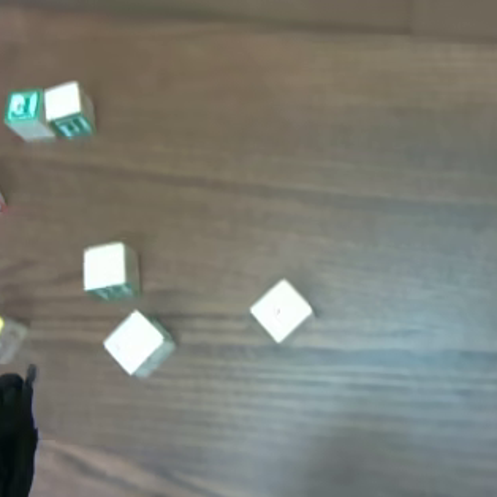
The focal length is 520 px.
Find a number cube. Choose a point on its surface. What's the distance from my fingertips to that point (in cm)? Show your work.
Where the fingertips would meet: pixel (302, 405), depth ≈ 9.5 cm
Number cube: pixel (67, 102), depth ≈ 42.3 cm
Ahead = object depth − fingertip depth = 42.3 − 9.5 = 32.8 cm
Right of the fingertips ≈ -19.6 cm
Down from the fingertips ≈ -12.9 cm
Total distance = √(ahead² + right² + down²) = √(32.8² + (-19.6)² + (-12.9)²) = 40.3 cm
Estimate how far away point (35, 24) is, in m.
0.506
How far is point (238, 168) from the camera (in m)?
0.415
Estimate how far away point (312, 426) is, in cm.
33.6
